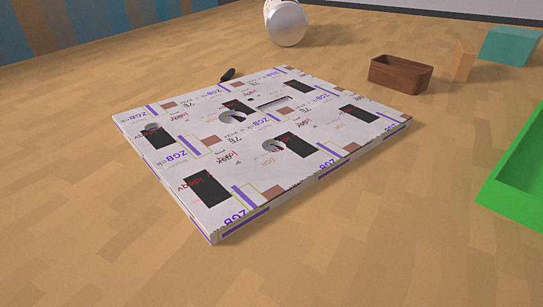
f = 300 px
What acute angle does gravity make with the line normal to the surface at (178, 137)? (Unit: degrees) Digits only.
0
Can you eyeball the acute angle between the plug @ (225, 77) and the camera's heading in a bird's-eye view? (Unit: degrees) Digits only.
14
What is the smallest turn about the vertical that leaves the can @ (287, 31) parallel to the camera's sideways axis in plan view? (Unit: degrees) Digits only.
87
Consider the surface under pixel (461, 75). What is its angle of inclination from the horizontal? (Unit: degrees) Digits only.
90
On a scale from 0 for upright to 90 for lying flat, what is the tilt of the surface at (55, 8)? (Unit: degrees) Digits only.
0
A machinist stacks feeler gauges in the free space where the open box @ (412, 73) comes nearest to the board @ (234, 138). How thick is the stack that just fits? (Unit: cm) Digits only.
5.8
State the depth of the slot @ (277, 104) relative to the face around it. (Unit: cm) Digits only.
0.4
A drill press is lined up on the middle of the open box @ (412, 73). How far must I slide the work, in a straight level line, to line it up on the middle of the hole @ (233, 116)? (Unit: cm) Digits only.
21.2
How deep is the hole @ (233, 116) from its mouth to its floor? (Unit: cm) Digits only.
0.7
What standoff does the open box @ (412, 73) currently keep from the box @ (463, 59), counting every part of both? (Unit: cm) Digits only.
4.1
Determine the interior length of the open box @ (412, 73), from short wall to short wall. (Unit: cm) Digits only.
6.1
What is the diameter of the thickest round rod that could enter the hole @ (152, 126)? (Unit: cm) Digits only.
1.4
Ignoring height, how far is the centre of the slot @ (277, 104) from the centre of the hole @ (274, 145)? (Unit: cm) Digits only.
7.3
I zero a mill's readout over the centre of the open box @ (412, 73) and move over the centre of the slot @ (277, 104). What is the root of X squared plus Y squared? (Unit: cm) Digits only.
16.4
